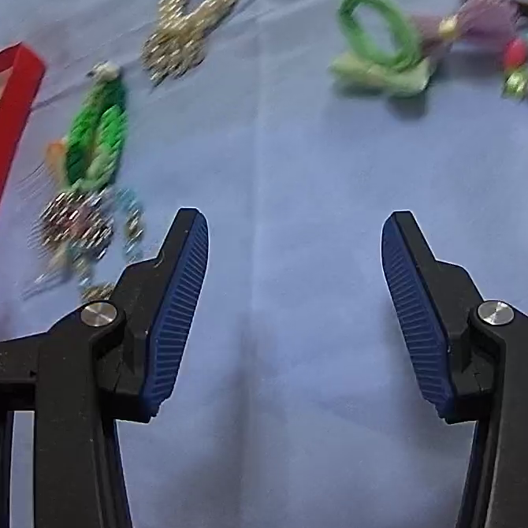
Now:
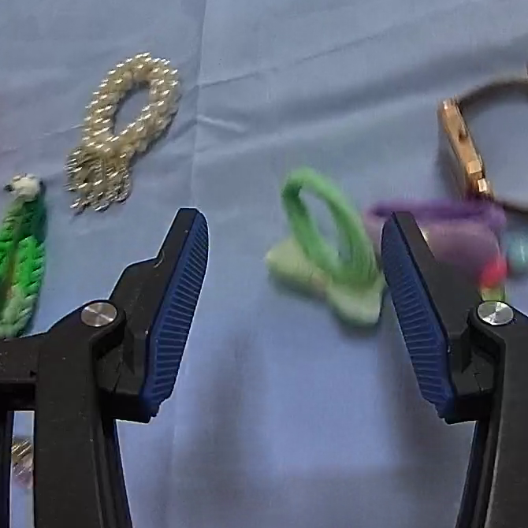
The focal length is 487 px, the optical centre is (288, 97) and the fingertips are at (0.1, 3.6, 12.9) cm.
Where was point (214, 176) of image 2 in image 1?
[279, 28]
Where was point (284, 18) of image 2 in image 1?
out of view
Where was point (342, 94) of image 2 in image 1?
out of view
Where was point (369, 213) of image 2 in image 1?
[410, 20]
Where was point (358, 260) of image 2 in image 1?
[406, 47]
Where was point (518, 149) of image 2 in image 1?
out of view
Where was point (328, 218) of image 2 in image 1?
[380, 20]
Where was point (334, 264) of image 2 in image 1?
[387, 55]
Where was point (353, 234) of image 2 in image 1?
[401, 27]
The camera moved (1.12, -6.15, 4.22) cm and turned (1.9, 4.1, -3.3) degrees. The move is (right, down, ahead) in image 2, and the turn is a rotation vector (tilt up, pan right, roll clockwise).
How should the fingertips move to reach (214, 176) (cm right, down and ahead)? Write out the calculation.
Match in image 1: (279, 28)
Lens distortion: small
With the camera's turn undone = (279, 28) rotated by (-1.9, -4.1, 3.3) degrees = (248, 43)
Disparity in y = 43 − 176 = -133 px
Pixels from centre = 43 − 97 = -54 px
Depth = (focal length × move down − pixels from centre × move ahead) / disparity = (487 × (-6.15) − (-54) × 4.22) / (-133) = (-2995.05 − (-227.88)) / (-133) = -2767.17 / (-133) = 20.8 cm
Right of the camera = (x − centre x) × depth / focal length = (214 − 288) × 20.8 / 487 = -3.2 cm
Down from the camera = (y − centre y) × depth / focal length = (176 − 97) × 20.8 / 487 = 3.4 cm
From the fingertips = (right, down, depth) − fingertips = (-3.2, 3.4, 20.8) − (0.1, 3.6, 12.9) = (-3.3, -0.2, 7.9) cm
Between the fingers? no
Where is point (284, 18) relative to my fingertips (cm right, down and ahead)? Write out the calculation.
Match in image 1: out of view, so can't triangulate
Depth ≈ 24.6 cm
Right of the camera = (x − centre x) × depth / focal length = (284 − 288) × 24.6 / 487 = -0.2 cm
Down from the camera = (y − centre y) × depth / focal length = (18 − 97) × 24.6 / 487 = -4.0 cm
From the fingertips = (right, down, depth) − fingertips = (-0.2, -4.0, 24.6) − (0.1, 3.6, 12.9) = (-0.3, -7.6, 11.7) cm
Between the fingers? no
